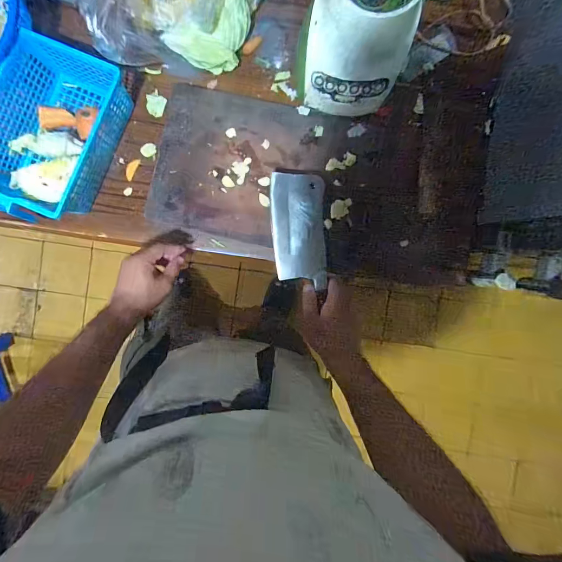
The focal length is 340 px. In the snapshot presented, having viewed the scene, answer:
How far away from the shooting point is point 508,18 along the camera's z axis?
570 millimetres

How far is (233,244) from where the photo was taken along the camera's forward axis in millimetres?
583

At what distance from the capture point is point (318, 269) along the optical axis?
54.0cm

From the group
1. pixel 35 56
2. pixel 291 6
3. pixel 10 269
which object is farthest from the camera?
pixel 10 269

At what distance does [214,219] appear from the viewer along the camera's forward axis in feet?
1.880

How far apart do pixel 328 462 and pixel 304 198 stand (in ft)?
1.237

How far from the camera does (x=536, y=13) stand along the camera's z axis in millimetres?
528

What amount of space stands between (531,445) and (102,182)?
2.900 ft

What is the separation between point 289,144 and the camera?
574 mm

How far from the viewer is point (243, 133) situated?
563 mm

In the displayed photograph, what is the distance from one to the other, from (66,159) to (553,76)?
74.8cm

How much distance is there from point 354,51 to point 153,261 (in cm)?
41.3

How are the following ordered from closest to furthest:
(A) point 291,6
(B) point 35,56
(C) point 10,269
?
(B) point 35,56
(A) point 291,6
(C) point 10,269

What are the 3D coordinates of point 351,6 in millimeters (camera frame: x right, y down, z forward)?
(88, -349, 409)

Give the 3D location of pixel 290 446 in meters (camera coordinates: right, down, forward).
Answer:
(0.005, 0.125, 0.273)

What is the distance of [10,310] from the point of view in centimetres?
138.2

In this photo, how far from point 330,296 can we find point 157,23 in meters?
0.535

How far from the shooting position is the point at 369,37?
1.445 feet

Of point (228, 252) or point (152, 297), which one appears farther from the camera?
point (228, 252)

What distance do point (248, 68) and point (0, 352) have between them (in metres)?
1.470

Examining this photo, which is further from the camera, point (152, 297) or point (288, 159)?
point (288, 159)

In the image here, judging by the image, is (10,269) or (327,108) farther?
(10,269)

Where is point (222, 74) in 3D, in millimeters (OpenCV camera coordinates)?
(-104, -363, 551)
